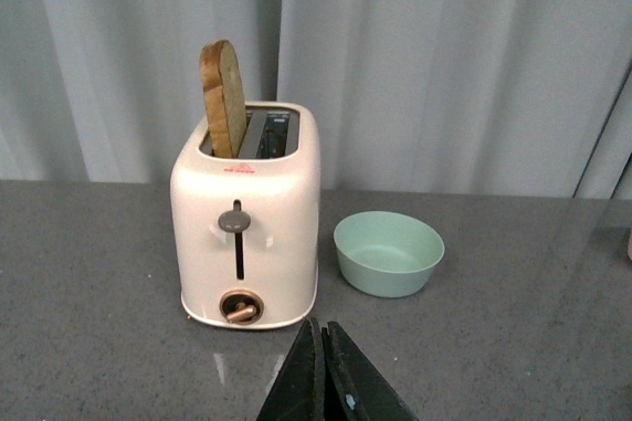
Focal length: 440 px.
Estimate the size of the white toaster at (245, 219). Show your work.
Actual span ≈ 18.8 cm
Edge pixels: (245, 134), (245, 328)
Span in pixels = 328 − 134 = 194 px
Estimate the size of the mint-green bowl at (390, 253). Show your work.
Actual span ≈ 11.6 cm
Edge pixels: (337, 254), (443, 254)
Span in pixels = 443 − 337 = 106 px
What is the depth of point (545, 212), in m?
0.65
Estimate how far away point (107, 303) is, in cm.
46.1
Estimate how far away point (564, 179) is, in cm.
66.5
